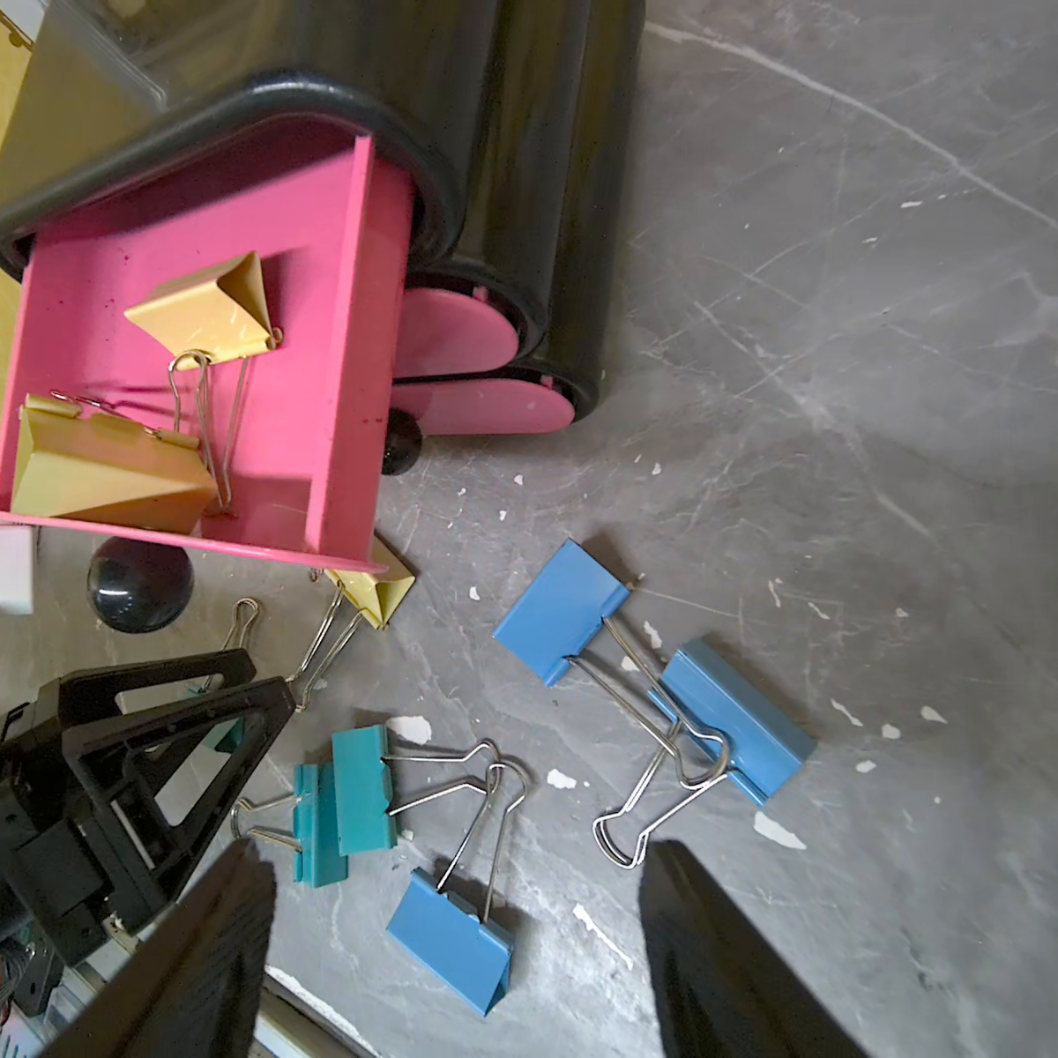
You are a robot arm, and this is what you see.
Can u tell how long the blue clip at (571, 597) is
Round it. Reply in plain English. The estimated length of the blue clip at (571, 597) is 5 cm.
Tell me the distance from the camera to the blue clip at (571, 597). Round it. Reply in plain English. Seen from the camera, the blue clip at (571, 597) lies at a depth of 25 cm.
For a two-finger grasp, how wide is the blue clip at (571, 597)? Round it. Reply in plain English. To grasp the blue clip at (571, 597), the gripper must open about 3 cm.
